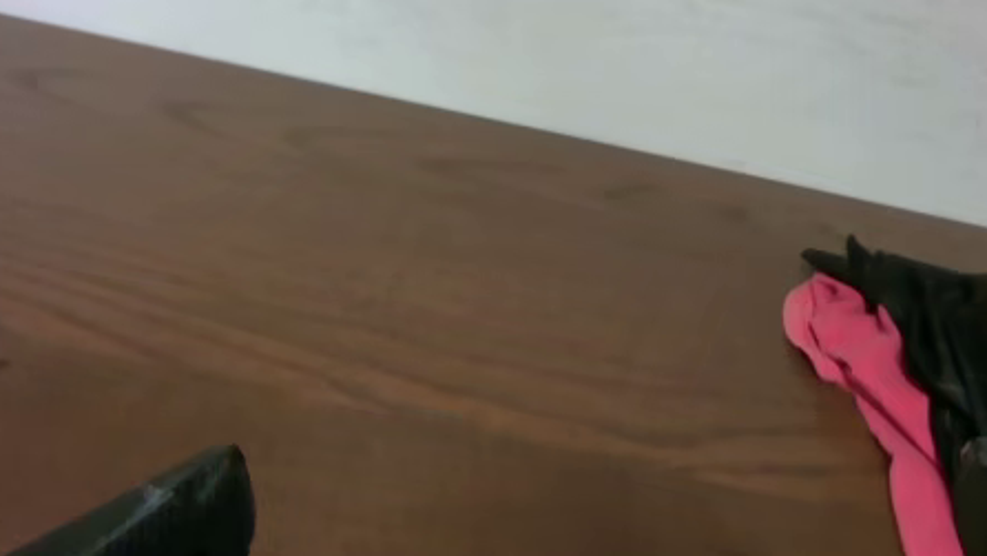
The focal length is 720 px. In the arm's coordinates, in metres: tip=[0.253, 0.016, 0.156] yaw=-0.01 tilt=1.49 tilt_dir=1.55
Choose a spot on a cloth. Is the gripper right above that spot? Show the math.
Cloth: at (848, 340)
Where the gripper would land: below the image
Error right in the image ≈ 0.162 m
Error up in the image ≈ 0.256 m
Image right, in the arm's axes = (cos(yaw), sin(yaw)) = (cos(-0.01), sin(-0.01)) = (1.000, -0.010)
Image up, in the arm's axes = (-sin(yaw), cos(yaw)) = (0.010, 1.000)
Move = error right * image right + error up * image up = 0.162 * (1.000, -0.010) + 0.256 * (0.010, 1.000) = (0.165, 0.254) m
Target = tip + move = (0.253, 0.016) + (0.165, 0.254) = (0.418, 0.270) m
Length of the move = sqrt(0.165^2 + 0.254^2) = 0.303 m
Lined up (within 0.02 m)? 0.303 >= 0.02, so no
